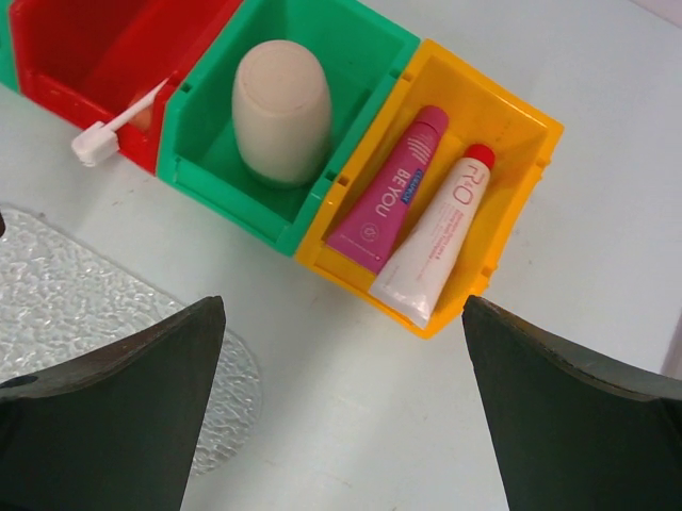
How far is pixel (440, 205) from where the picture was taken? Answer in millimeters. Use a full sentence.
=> From where the picture was taken, pixel (440, 205) is about 314mm away.
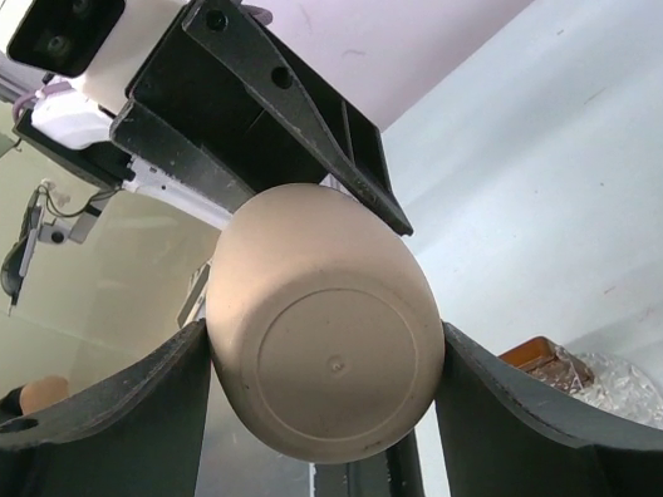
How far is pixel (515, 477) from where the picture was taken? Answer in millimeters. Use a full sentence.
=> From where the picture was taken, pixel (515, 477) is about 77mm away.
